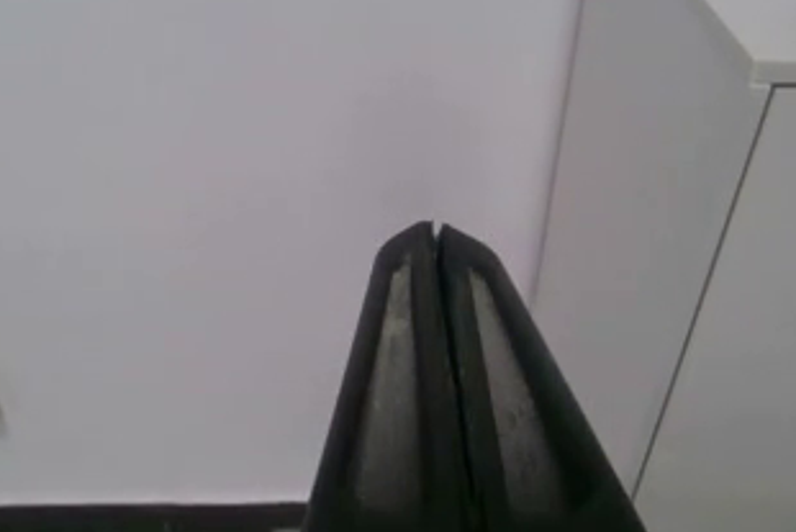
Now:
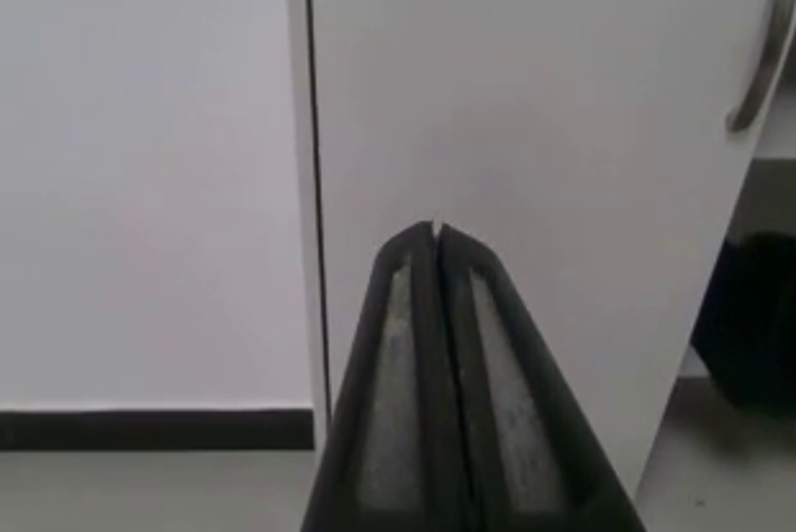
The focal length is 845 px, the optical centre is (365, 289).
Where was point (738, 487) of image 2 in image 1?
out of view
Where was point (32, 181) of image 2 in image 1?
[236, 294]
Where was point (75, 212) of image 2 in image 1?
[275, 321]
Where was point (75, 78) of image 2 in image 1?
[298, 199]
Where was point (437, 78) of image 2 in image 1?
out of view
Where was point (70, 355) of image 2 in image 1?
[245, 451]
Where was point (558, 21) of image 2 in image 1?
out of view
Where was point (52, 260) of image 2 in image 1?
[243, 366]
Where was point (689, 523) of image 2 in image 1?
out of view
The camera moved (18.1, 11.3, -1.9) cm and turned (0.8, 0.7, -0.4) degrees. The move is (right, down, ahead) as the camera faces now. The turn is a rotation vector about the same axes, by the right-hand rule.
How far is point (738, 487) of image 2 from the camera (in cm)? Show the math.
In image 1: out of view, so can't triangulate
Depth: about 82.8 cm
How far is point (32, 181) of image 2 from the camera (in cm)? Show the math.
In image 1: (236, 294)
Lens distortion: small
Corrected for the turn = (236, 294) rotated by (-0.8, -0.7, 0.4) degrees = (225, 305)
Shift in x = 225 - 32 = 193 px
Pixels from centre = 225 - 365 = -140 px
Depth = (focal length * move right - pixels from centre * move ahead) / shift = (845 * 18.1 - (-140) * (-1.9)) / 193 = (15294.5 - 266) / 193 = 15028.5 / 193 = 77.9 cm
